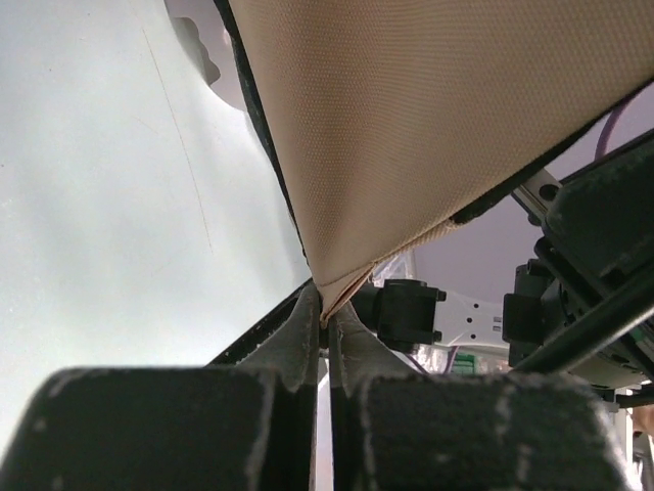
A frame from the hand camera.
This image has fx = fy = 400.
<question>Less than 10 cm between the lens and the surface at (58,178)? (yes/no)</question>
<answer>No</answer>
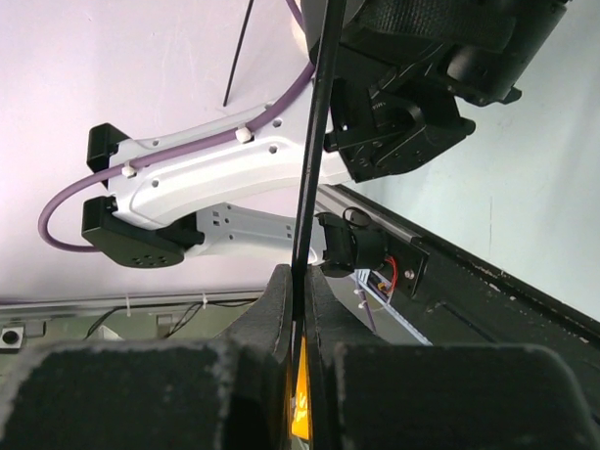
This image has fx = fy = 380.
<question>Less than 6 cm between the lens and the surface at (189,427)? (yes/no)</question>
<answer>Yes</answer>
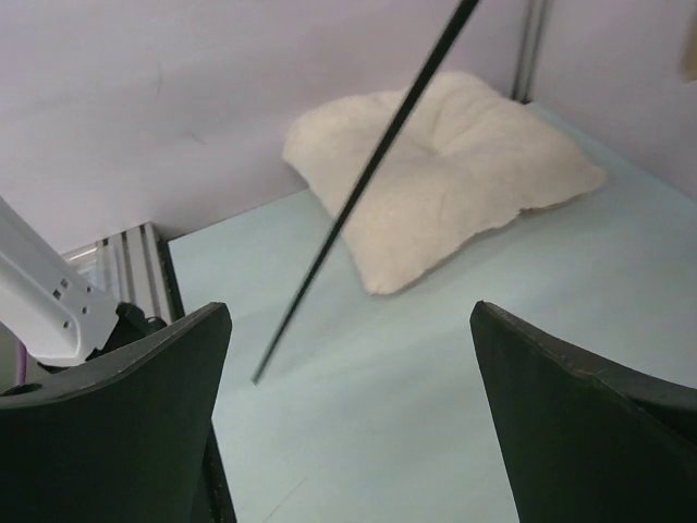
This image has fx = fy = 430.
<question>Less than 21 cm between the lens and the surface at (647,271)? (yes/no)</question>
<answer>No</answer>
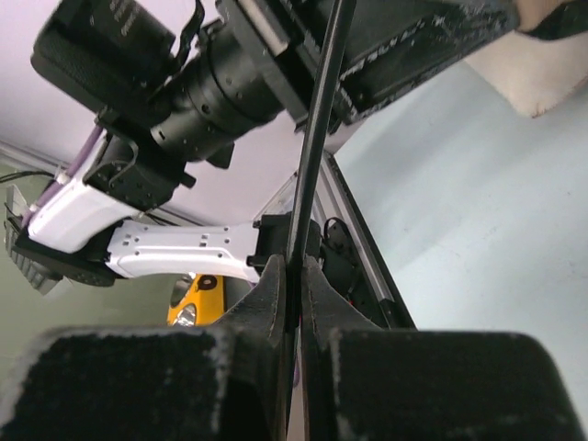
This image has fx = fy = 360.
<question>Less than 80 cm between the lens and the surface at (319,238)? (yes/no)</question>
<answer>Yes</answer>
